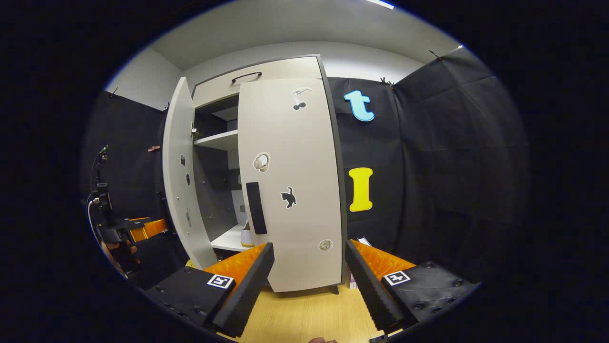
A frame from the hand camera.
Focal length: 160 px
### For the log: distance between pixel (242, 213) and the shoe cabinet at (259, 76)? Roughly is fine. Spell it out.
seventy-two centimetres

### Can you tell if pixel (270, 170) is more than 19 centimetres away from the camera? Return a boolean.
true

### Distance between pixel (266, 204) and pixel (280, 246) please
Roughly is fine. Spell it out.
fifteen centimetres

### Could you estimate how much farther pixel (242, 213) is from the camera than pixel (280, 246)? Roughly is fine. Spell it out.
thirty-four centimetres

